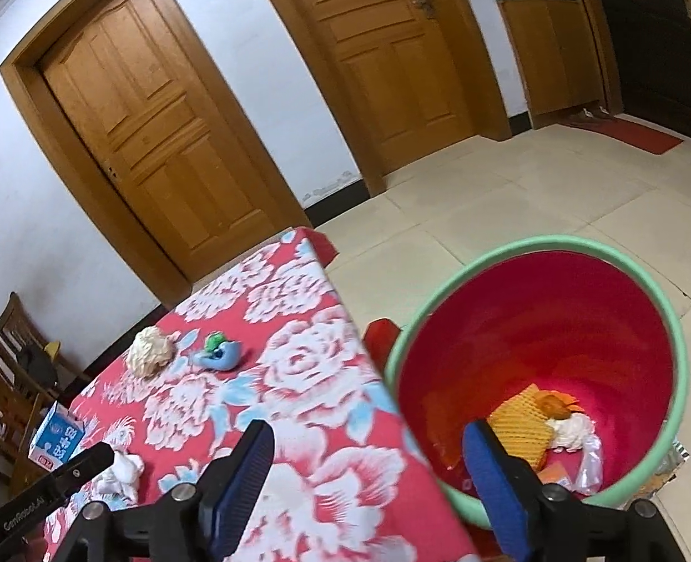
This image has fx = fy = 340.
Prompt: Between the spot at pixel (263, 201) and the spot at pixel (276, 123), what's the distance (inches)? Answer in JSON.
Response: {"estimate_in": 20.3}

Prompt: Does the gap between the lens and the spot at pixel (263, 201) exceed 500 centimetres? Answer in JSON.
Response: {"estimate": false}

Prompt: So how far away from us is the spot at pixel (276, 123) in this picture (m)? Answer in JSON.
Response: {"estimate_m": 1.523}

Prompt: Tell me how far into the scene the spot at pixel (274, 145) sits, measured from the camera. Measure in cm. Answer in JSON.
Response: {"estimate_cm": 158.1}

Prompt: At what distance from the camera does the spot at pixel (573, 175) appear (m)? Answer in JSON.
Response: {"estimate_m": 1.263}

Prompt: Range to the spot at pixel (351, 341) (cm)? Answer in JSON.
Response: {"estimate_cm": 26.1}

